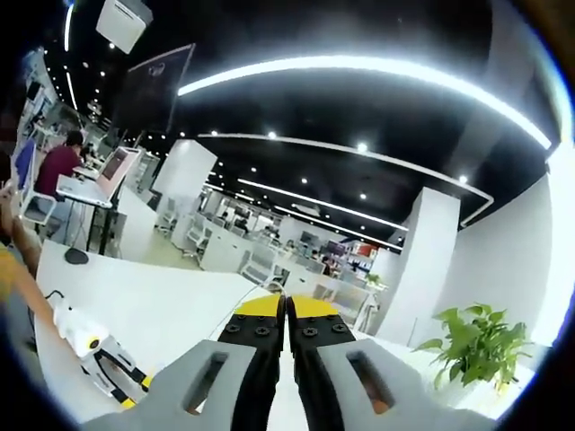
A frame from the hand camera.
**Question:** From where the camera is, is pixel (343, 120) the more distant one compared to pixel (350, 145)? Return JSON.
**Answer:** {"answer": false}

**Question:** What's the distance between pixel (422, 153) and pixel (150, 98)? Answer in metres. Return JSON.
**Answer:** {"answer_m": 3.04}

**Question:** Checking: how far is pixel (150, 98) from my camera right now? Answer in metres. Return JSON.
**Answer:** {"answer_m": 0.52}

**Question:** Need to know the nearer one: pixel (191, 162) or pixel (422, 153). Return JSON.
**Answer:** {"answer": "pixel (422, 153)"}

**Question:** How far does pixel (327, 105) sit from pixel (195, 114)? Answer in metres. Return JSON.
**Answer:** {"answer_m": 2.90}

